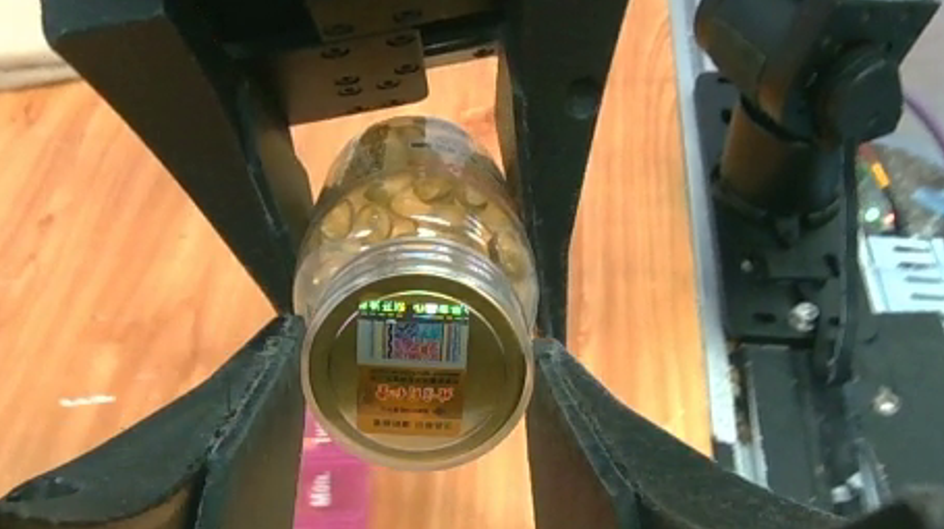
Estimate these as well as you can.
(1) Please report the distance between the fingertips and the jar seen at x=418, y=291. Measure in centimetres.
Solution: 1.8 centimetres.
